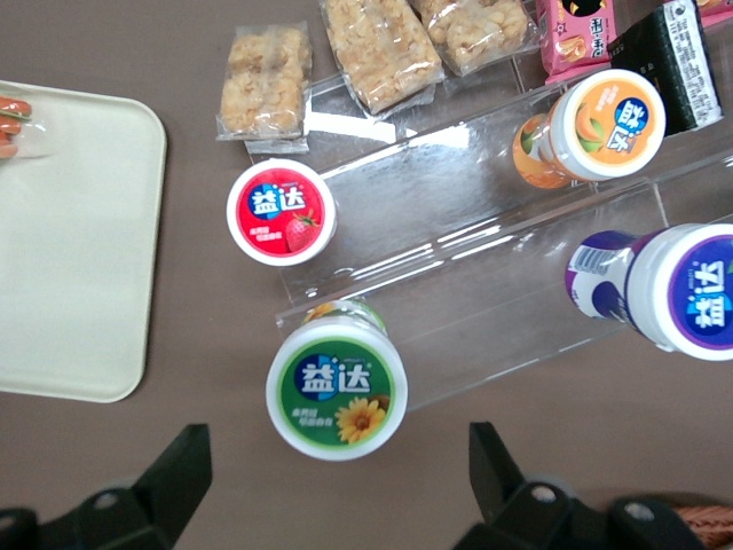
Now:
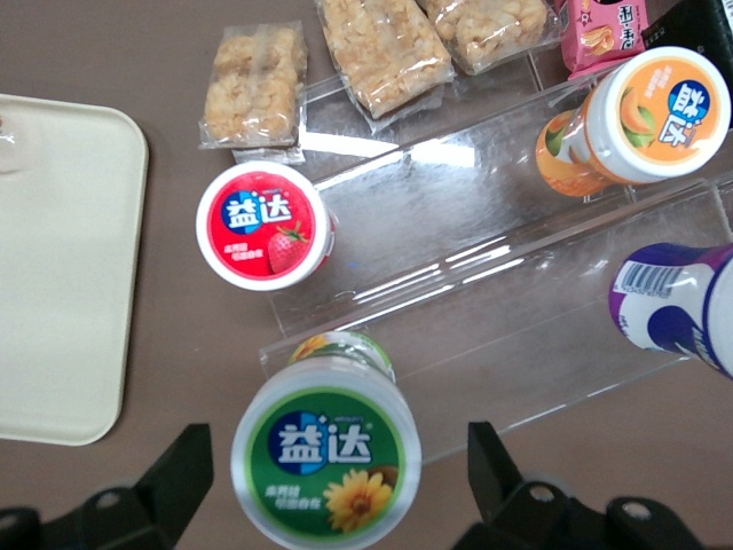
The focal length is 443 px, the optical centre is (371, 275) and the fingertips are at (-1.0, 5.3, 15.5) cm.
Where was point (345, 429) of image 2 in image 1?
[351, 368]
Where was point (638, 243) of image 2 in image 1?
[591, 230]
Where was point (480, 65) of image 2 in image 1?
[467, 68]
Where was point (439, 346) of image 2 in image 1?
[425, 314]
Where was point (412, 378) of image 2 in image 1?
[403, 341]
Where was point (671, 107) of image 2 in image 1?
[617, 119]
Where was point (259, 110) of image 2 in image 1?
[270, 106]
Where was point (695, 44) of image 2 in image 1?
[646, 61]
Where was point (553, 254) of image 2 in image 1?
[522, 238]
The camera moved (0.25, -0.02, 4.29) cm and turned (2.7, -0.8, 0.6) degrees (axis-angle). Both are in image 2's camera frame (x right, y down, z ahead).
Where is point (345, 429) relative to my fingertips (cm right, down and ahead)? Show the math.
Match in image 1: (351, 368)
Lens distortion: small
Corrected for the turn = (351, 368) rotated by (-2.7, 0.8, -0.6) degrees = (358, 390)
Parallax in y = 390 - 429 = -39 px
Pixels from centre = 390 - 275 = 115 px
Depth = (focal length * move down - pixels from centre * move ahead) / parallax = (443 * (-0.02) - 115 * 4.29) / (-39) = (-8.86 - 493.35) / (-39) = -502.21 / (-39) = 12.9 cm
Right of the camera = (x - centre x) * depth / focal length = (345 - 371) * 12.9 / 443 = -0.8 cm
Down from the camera = (y - centre y) * depth / focal length = (429 - 275) * 12.9 / 443 = 4.5 cm
Offset = (right, down, depth) - fingertips = (-0.8, 4.5, 12.9) - (-1.0, 5.3, 15.5) = (0.2, -0.8, -2.6) cm
Would the fingertips close on that exact spot? maybe
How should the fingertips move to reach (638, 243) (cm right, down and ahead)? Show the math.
Match in image 1: (591, 230)
Lens distortion: small
Corrected for the turn = (591, 230) rotated by (-2.7, 0.8, -0.6) degrees = (598, 248)
Parallax in x = 598 - 638 = -40 px
Pixels from centre = 598 - 371 = 227 px
Depth = (focal length * move right - pixels from centre * move ahead) / parallax = (443 * 0.25 - 227 * 4.29) / (-40) = (110.75 - 973.83) / (-40) = -863.08 / (-40) = 21.6 cm
Right of the camera ~ 13.2 cm
Down from the camera ~ -1.6 cm
Offset = (right, down, depth) - fingertips = (13.2, -1.6, 21.6) - (-1.0, 5.3, 15.5) = (14.2, -6.9, 6.1) cm
Would the fingertips close on that exact spot? no
